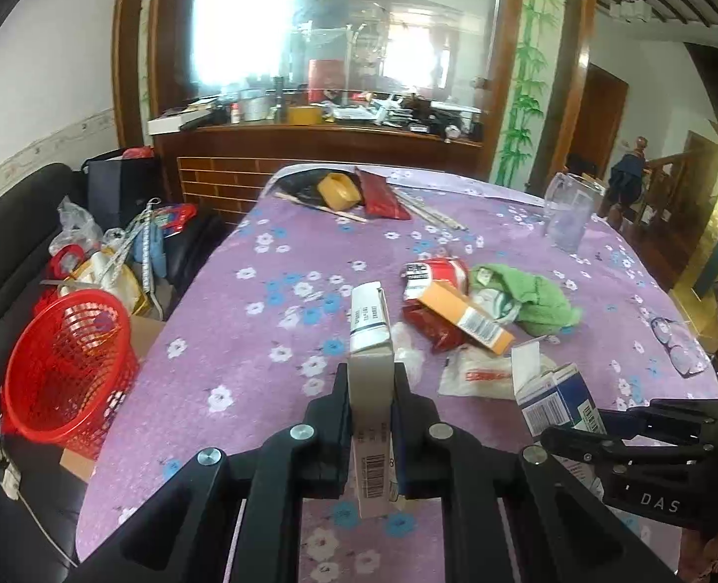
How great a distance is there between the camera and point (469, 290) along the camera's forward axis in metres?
0.349

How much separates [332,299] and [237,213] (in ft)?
2.862

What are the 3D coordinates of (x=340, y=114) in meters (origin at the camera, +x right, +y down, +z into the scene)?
(-0.063, -0.547, 0.833)

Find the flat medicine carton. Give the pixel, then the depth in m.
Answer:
(371,359), 0.086 m

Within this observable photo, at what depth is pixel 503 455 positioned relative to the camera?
0.069 metres

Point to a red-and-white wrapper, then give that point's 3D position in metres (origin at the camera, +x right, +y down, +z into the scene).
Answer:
(430, 269), at (0.086, -0.026, 0.360)

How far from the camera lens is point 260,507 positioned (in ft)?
0.168

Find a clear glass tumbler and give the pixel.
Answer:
[567, 217]

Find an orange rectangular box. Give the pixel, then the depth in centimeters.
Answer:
(465, 317), 28.9 centimeters

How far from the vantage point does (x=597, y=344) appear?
1.062ft

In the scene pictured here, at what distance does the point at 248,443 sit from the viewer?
0.717 ft

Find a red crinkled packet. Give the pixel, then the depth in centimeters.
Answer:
(430, 327), 30.6 centimeters

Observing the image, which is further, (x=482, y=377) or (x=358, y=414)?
(x=482, y=377)

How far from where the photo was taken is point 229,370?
0.270 meters

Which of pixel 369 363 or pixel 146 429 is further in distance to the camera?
pixel 146 429

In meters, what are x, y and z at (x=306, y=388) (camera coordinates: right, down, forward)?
(-0.048, 0.088, 0.266)

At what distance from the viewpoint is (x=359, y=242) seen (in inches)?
18.21

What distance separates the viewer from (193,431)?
217 mm

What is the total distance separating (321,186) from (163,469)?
1.549 feet

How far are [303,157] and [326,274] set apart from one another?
62.6 centimetres

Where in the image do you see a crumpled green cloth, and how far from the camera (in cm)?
(532, 294), 31.6 cm

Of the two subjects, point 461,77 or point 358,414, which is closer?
point 358,414

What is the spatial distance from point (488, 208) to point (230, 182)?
2.777 ft
